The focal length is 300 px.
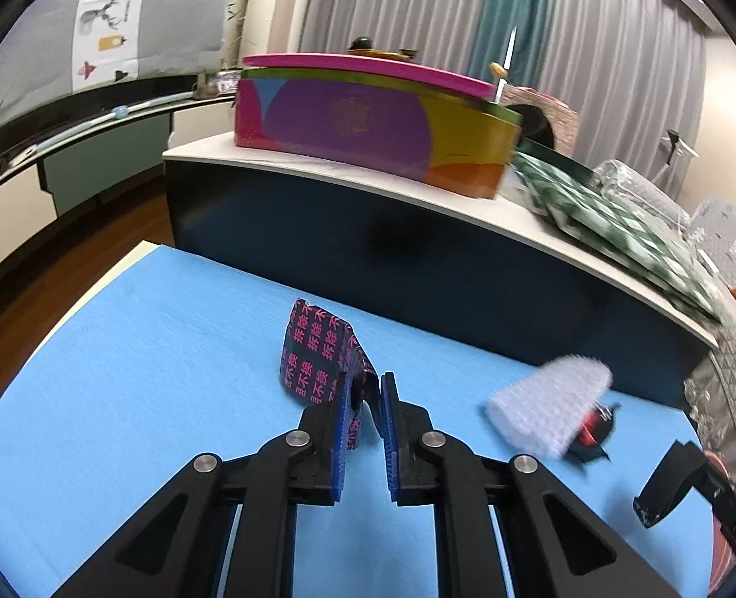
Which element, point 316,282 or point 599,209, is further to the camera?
point 599,209

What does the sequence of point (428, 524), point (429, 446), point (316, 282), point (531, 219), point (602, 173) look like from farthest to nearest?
point (602, 173) > point (316, 282) > point (531, 219) > point (428, 524) > point (429, 446)

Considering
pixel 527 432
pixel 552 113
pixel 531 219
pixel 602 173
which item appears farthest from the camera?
pixel 602 173

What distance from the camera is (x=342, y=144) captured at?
0.206 meters

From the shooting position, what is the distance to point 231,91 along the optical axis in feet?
3.820

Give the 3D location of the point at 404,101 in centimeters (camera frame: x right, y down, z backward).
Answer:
(2.5, -13.5, -17.3)

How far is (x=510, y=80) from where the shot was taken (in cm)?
134.4

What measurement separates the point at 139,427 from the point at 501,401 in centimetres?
22.3

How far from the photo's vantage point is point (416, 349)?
219mm

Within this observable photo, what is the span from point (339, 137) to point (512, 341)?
206mm

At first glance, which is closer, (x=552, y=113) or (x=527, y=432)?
(x=527, y=432)

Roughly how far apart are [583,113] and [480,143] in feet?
6.610

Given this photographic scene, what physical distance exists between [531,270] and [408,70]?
15.8 cm

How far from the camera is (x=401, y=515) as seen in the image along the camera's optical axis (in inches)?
4.95

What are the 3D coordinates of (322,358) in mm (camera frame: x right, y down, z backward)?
(-22, 28, -141)

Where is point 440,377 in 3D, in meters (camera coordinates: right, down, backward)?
(0.051, 0.055, -0.202)

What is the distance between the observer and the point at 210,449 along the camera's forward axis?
13.3cm

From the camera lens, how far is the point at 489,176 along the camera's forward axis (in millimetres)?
198

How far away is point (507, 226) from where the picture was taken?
0.177 metres

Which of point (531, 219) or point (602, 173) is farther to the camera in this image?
point (602, 173)

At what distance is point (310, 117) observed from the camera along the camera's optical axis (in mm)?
199

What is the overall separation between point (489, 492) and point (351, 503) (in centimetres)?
9.6

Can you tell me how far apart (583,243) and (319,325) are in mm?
210
